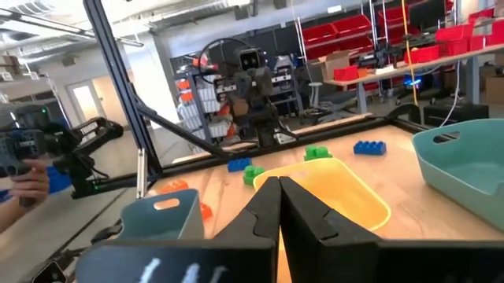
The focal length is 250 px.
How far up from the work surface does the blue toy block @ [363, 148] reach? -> 18 mm
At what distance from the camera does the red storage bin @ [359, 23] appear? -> 3951 mm
